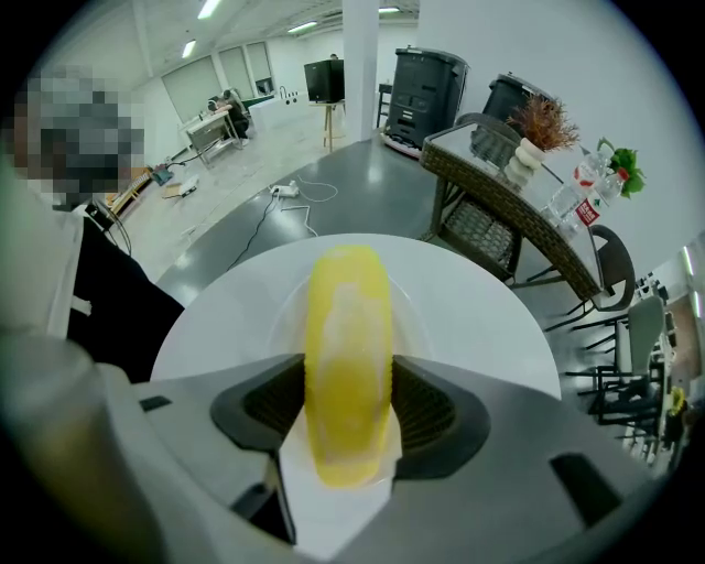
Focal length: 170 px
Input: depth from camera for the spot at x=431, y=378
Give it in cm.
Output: approximately 7.1 cm
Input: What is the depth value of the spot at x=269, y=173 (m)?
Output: approximately 1.828 m
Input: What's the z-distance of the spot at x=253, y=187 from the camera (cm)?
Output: approximately 172.8 cm
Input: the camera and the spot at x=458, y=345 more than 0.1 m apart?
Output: yes
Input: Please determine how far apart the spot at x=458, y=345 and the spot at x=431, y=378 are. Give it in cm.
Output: approximately 8.5 cm
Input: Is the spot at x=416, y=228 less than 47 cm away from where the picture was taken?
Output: no
